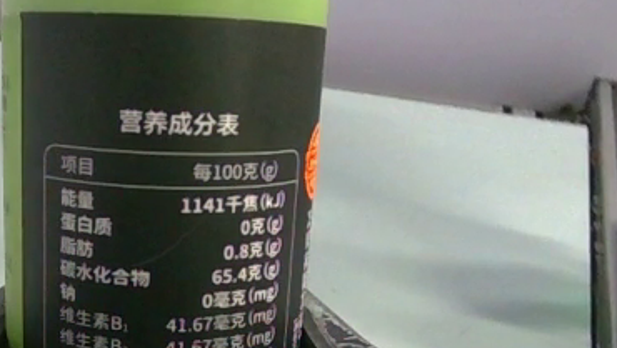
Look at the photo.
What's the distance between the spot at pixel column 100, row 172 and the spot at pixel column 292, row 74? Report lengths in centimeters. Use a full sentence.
Going straight from the spot at pixel column 100, row 172 to the spot at pixel column 292, row 74 covers 2.9 cm.
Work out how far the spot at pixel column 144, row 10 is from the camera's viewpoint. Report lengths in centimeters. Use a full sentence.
Along the camera's viewing axis, the spot at pixel column 144, row 10 is 8.6 cm out.
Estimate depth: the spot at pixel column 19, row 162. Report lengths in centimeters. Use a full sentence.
The camera sees the spot at pixel column 19, row 162 at a depth of 9.5 cm.
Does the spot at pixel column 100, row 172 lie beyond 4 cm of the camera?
yep
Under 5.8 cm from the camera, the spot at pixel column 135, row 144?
nope
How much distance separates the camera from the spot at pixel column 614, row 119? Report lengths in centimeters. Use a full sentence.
The spot at pixel column 614, row 119 has a depth from the camera of 74.4 cm.
